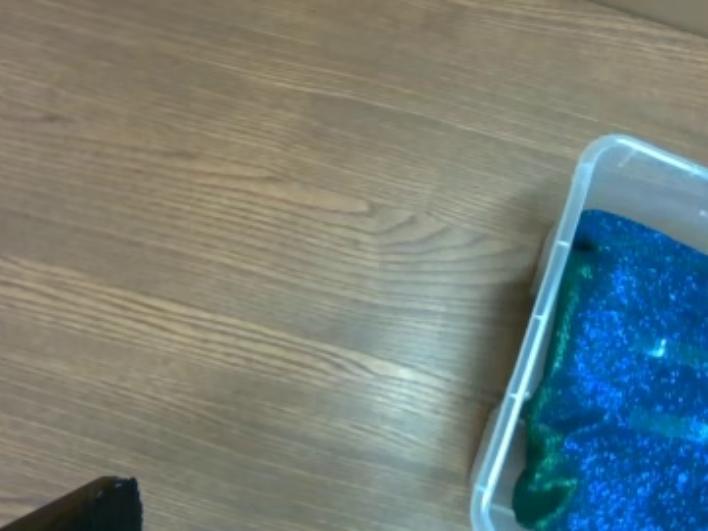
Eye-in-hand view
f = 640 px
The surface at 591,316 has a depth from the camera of 14.9 in.
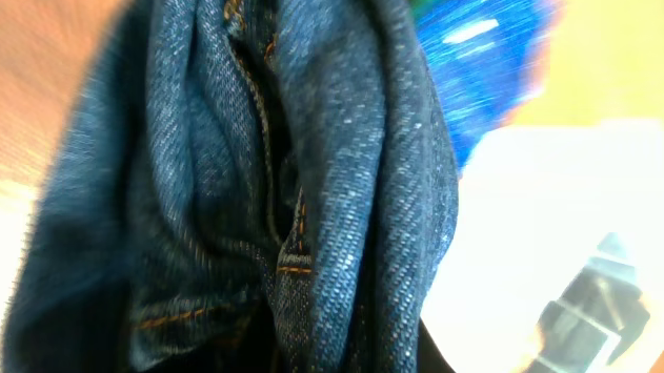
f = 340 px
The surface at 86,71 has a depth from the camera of 9.4 in.
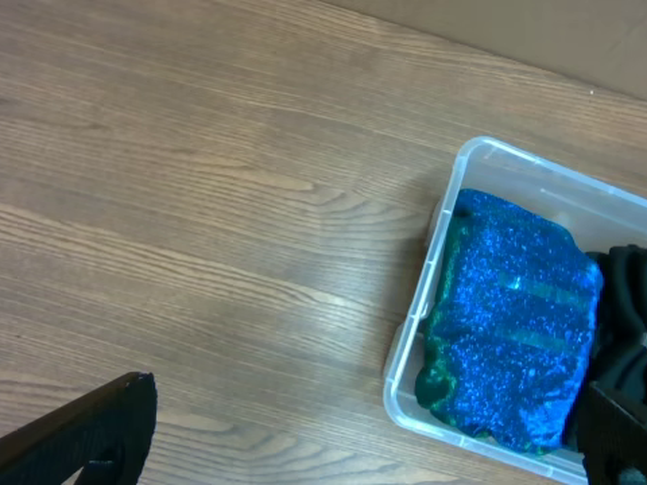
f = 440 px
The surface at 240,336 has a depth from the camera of 19.5 in.
